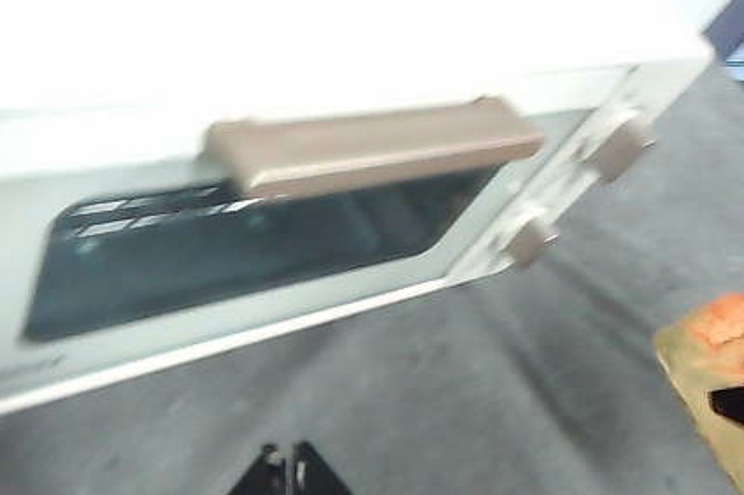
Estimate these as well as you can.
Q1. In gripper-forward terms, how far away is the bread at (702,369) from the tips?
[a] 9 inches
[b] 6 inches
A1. [a]

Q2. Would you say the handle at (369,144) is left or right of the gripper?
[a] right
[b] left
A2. [a]

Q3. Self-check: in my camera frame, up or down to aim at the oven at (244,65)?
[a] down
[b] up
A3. [b]

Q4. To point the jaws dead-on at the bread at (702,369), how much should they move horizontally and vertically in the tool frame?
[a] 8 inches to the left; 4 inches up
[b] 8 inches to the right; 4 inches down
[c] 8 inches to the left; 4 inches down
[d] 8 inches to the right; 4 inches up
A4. [b]

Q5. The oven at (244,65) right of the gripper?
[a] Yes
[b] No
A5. [b]

